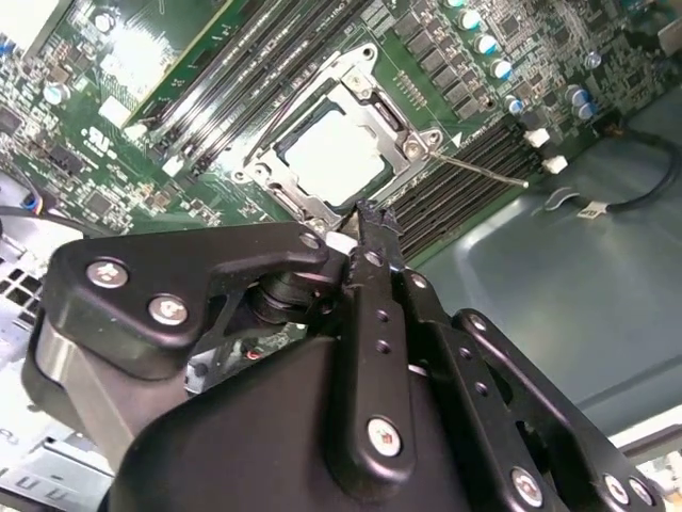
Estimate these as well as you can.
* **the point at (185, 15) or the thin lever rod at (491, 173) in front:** The point at (185, 15).
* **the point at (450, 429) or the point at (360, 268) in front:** The point at (450, 429).
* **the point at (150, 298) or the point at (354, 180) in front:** The point at (150, 298).
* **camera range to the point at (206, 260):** 0.08m.
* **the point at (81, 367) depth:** 0.07m.
